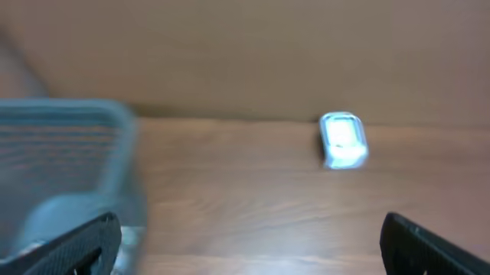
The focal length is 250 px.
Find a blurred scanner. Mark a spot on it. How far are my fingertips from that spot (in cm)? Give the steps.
Where the fingertips would meet: at (243, 226), depth ≈ 9.5 cm
Blurred scanner: at (342, 139), depth ≈ 61.9 cm
Ahead = object depth − fingertip depth = 61.9 − 9.5 = 52.4 cm
Right of the fingertips ≈ 24.2 cm
Down from the fingertips ≈ -3.1 cm
Distance = √(ahead² + right² + down²) = √(52.4² + 24.2² + (-3.1)²) = 57.8 cm
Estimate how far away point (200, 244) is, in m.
0.52
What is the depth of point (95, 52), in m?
0.57
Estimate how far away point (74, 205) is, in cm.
52.2
